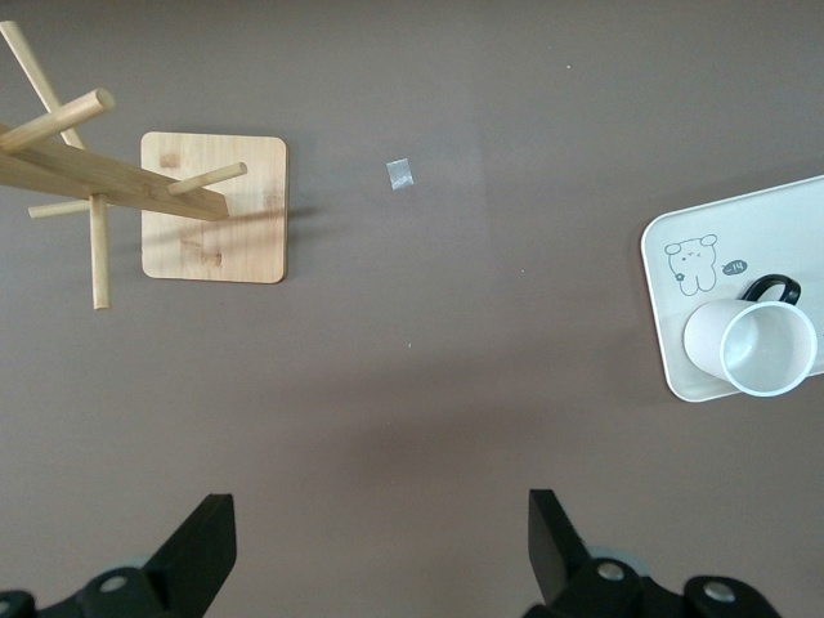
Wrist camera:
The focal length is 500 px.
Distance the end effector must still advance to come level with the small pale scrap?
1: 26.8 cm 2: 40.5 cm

2

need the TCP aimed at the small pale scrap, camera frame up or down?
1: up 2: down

1

